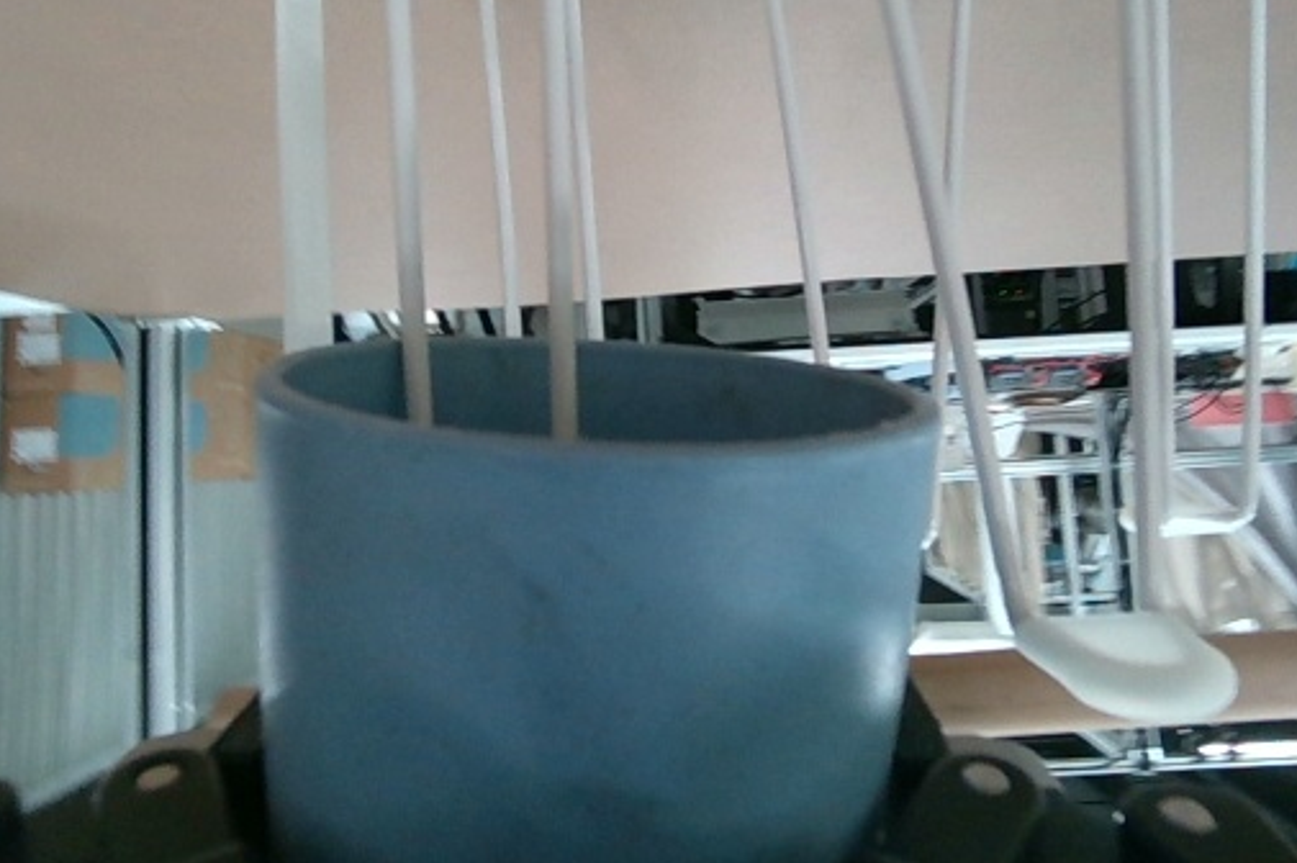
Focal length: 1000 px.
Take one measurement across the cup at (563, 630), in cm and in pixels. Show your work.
Physical size ≈ 6.2 cm
Opposite edges: (265, 630), (913, 630)
Apparent size = 913 - 265 = 648 px
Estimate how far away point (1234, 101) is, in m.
0.415
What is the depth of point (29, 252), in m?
0.570
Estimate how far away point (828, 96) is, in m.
0.384
